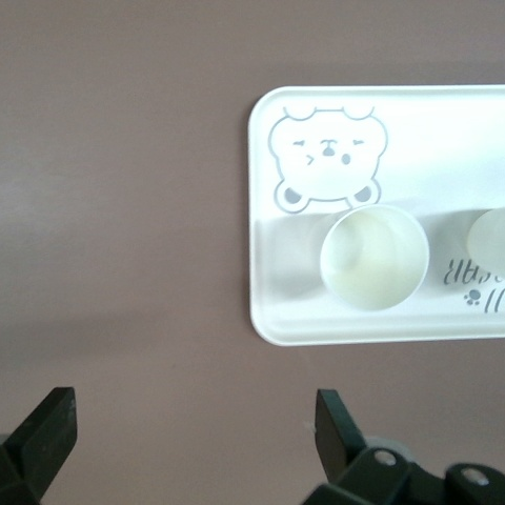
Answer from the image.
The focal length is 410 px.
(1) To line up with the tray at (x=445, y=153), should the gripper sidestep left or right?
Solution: right
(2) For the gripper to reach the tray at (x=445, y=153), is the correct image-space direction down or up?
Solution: up
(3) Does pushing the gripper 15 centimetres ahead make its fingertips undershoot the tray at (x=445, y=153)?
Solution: yes
